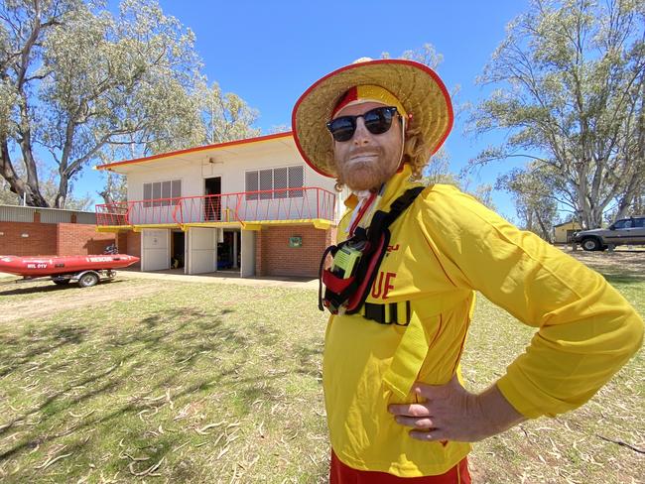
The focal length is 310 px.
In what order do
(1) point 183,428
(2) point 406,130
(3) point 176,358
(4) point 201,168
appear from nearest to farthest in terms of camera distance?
(2) point 406,130 → (1) point 183,428 → (3) point 176,358 → (4) point 201,168

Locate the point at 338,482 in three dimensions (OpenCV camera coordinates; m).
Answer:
(0.07, 0.97, 1.24)

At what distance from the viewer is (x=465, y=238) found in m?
0.89

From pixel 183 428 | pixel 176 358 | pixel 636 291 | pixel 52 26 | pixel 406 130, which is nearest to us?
pixel 406 130

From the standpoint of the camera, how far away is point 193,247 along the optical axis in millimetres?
14508

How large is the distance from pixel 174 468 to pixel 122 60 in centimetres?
2359

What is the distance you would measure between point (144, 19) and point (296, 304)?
22.9 metres

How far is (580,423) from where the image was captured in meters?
2.70

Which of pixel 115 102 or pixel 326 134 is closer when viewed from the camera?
pixel 326 134

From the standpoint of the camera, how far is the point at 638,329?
763 mm

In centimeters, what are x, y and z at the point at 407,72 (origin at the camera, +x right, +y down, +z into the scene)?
(41, -82, 148)

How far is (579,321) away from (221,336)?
5.18m

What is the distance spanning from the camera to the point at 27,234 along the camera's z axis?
57.7 ft

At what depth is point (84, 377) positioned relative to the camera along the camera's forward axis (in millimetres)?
3666

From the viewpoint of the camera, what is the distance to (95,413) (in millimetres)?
2941

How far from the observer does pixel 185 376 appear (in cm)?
367

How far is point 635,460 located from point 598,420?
0.54 m

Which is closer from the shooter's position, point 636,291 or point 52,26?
point 636,291

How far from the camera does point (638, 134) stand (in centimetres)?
1820

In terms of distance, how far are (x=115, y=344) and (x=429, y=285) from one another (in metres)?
5.39

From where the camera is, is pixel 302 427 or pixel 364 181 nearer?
pixel 364 181

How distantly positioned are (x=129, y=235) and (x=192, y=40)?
14.6 meters

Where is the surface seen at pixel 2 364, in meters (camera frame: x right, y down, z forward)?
(-4.23, 1.62, 4.06)
